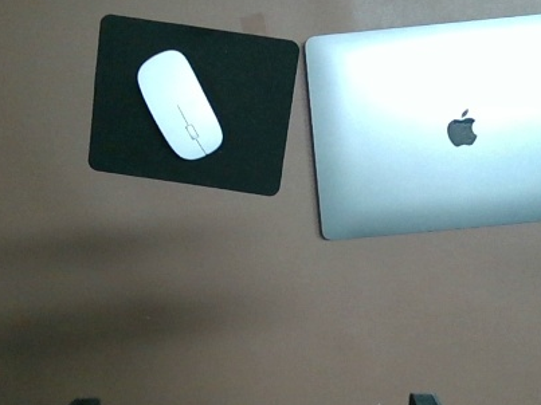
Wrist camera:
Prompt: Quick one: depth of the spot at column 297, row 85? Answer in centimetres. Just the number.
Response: 53.6

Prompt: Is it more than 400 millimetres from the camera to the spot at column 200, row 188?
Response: Yep.

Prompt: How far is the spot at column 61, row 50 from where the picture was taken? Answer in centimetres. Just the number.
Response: 54.7

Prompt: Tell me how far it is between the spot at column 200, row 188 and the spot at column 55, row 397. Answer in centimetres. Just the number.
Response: 30.1

